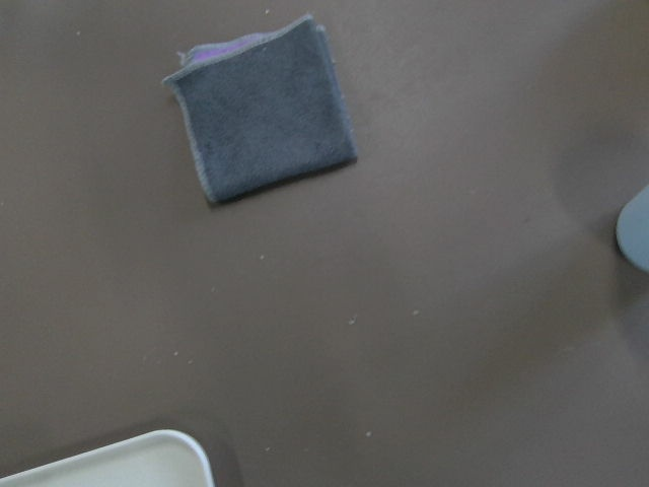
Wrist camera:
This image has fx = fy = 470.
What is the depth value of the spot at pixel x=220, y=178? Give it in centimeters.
36.0 centimeters
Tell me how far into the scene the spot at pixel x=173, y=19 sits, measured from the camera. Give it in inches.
16.0 inches
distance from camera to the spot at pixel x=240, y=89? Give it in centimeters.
37.6 centimeters
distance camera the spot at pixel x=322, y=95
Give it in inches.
14.4 inches
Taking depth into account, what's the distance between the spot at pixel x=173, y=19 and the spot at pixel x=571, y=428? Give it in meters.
0.444 meters
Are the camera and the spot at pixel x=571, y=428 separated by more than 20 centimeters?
Yes
